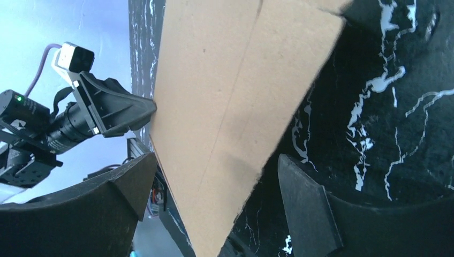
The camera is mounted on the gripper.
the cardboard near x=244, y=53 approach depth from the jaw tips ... 6.2 centimeters.
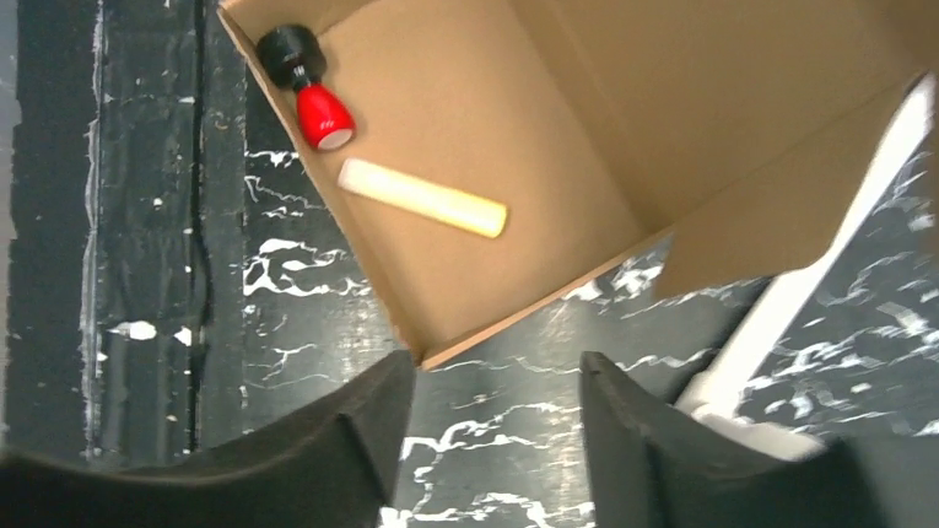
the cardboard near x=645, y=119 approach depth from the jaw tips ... 18.8 centimeters.
